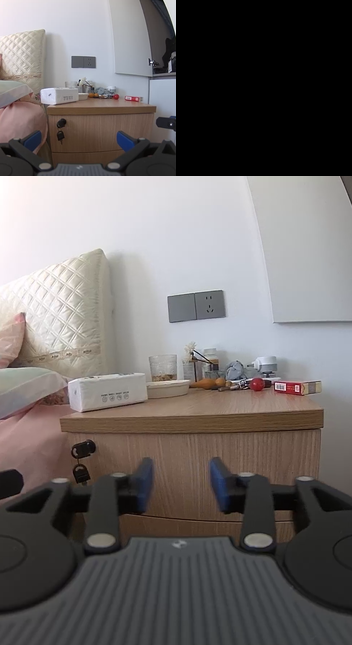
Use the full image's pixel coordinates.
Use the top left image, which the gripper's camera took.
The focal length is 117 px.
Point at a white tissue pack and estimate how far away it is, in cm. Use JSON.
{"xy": [59, 95], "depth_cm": 40.6}
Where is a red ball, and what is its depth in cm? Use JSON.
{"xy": [116, 97], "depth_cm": 60.6}
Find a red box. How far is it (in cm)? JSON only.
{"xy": [133, 98], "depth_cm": 52.9}
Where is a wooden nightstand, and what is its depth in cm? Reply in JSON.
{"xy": [102, 108], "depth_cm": 36.9}
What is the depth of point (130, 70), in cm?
80.1
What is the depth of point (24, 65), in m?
0.618
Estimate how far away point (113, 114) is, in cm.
38.0
